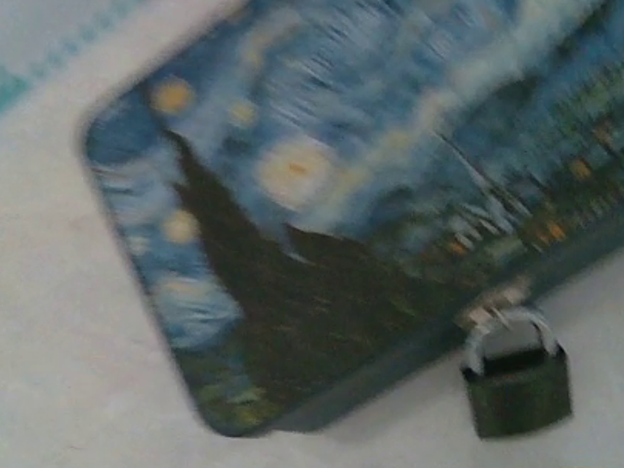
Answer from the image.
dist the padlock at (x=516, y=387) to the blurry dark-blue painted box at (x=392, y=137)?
The distance is about 86 mm.
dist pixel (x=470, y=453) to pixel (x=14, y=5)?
The distance is about 299 mm.
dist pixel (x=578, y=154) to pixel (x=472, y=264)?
The distance is about 39 mm.
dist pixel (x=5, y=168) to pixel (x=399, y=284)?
The distance is about 253 mm.
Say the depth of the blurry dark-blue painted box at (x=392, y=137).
Somewhere near 176 mm.
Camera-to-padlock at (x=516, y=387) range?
190 mm or so.
